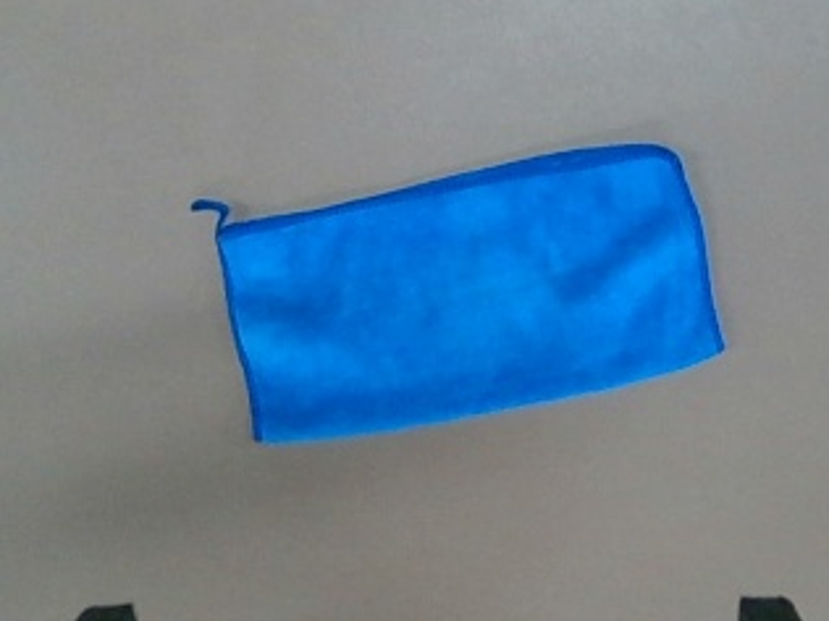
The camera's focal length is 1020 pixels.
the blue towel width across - 148mm
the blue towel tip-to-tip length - 294mm
